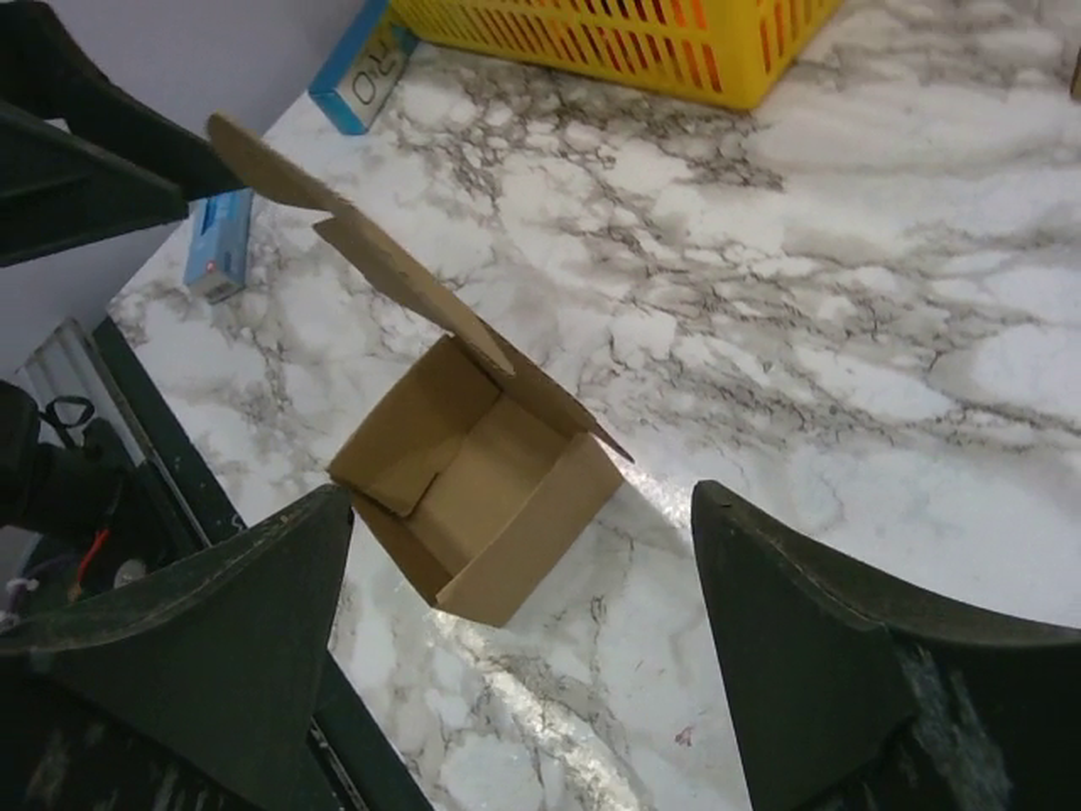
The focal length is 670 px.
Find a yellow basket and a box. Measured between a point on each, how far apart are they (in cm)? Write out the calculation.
Yellow basket: pixel (715, 51), depth ≈ 38.4 cm
Box: pixel (215, 271), depth ≈ 56.4 cm
Gap in the image plane ≈ 39.2 cm
Depth gap = 56.4 − 38.4 = 18.0 cm
Total distance = √(gap in the image plane² + depth gap²) = √(39.2² + 18.0²) = 43.1 cm
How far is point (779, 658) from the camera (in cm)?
9.3
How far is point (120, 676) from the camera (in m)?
0.07
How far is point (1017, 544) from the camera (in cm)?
26.6
